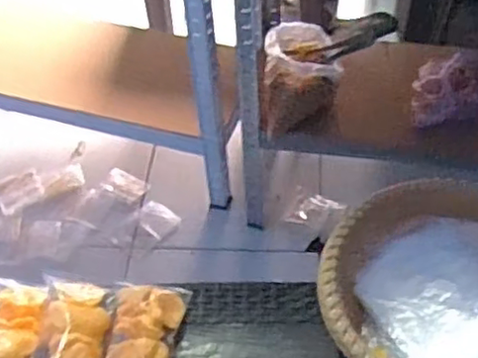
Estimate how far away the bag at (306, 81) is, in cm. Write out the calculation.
Edges: (285, 22), (285, 133)
True size ≈ 20.7 cm
Size in pixels = 133 - 22 = 111 px
Focal length ≈ 650 px
Depth = focal length · true size / size in pixels = 650 · 20.7 / 111 = 121.2 cm
